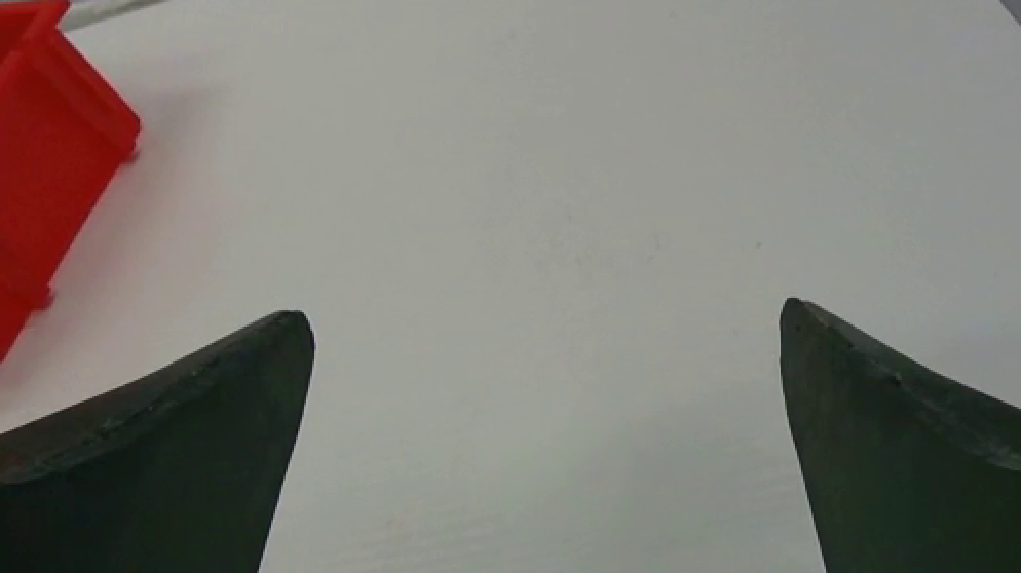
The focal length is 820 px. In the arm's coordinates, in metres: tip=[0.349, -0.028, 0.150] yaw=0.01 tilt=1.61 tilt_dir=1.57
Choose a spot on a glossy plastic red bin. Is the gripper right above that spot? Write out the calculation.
Glossy plastic red bin: pixel (21, 134)
Where the gripper would land: (659, 570)
Offset right in the image ≈ -0.266 m
Offset up in the image ≈ 0.191 m
Image right, in the arm's axes = (cos(yaw), sin(yaw)) = (cos(0.01), sin(0.01)) = (1.000, 0.010)
Image up, in the arm's axes = (-sin(yaw), cos(yaw)) = (-0.010, 1.000)
Move = offset right × image right + offset up × image up = -0.266 × (1.000, 0.010) + 0.191 × (-0.010, 1.000) = (-0.268, 0.188) m
New position = tip + move = (0.349, -0.028) + (-0.268, 0.188) = (0.081, 0.160) m
Distance to move = √((-0.268)² + 0.188²) = 0.327 m
Lined up (within 0.02 m)? 0.327 ≥ 0.02, so no
